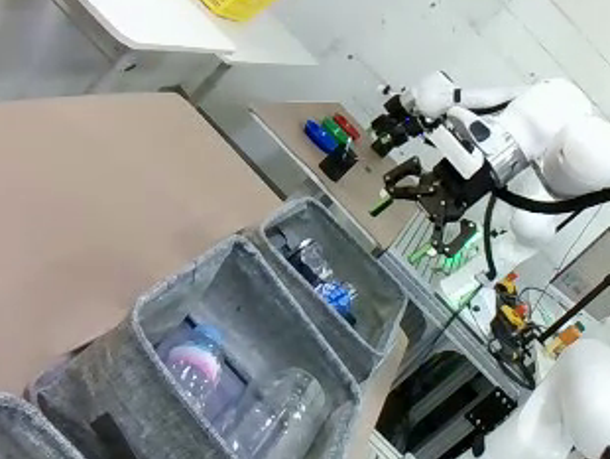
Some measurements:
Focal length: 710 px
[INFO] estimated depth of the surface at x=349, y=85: 11.7 feet
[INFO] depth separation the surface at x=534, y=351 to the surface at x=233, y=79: 4.4 feet
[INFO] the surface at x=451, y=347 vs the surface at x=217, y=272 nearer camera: the surface at x=217, y=272
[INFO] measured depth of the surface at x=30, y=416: 1.3 feet
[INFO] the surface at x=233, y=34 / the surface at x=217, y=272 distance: 5.3 feet
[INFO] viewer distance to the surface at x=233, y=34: 7.2 feet
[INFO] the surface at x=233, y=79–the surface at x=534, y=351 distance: 6.9 feet
